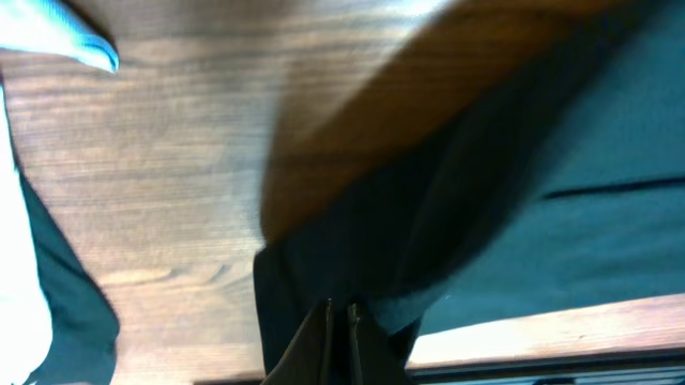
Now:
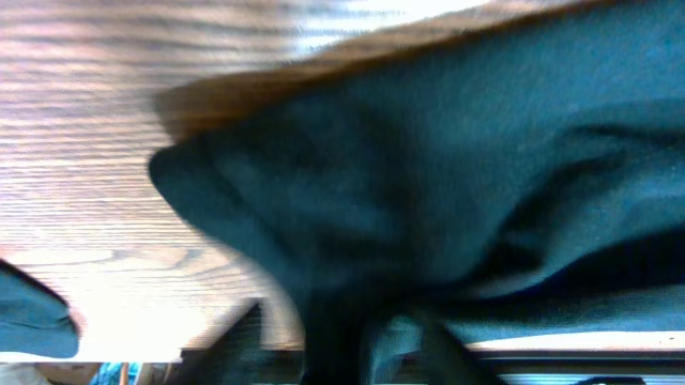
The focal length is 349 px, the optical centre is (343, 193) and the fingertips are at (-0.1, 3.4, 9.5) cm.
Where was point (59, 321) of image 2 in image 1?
[110, 342]
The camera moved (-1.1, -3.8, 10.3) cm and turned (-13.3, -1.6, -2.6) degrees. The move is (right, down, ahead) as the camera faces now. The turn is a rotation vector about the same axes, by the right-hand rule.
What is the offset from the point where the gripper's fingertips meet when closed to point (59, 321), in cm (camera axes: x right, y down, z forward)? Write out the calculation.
Match in image 1: (110, 342)
Lens distortion: small
Corrected for the turn = (110, 342) rotated by (13.3, 1.6, 2.6) degrees = (134, 242)
Parallax in y = 242 - 321 = -79 px
Pixels from centre = 242 - 193 = 49 px
Depth = (focal length · move down - pixels from centre · move ahead) / parallax = (349 · (-3.8) - 49 · 10.3) / (-79) = (-1326.2 - 504.7) / (-79) = -1830.9 / (-79) = 23.2 cm
Right of the camera ≈ -19.1 cm
Down from the camera ≈ 8.7 cm
From the fingertips = (right, down, depth) - fingertips = (-19.1, 8.7, 23.2) - (-0.1, 3.4, 9.5) = (-19.0, 5.3, 13.7) cm
Is that point where the fingertips would close? no
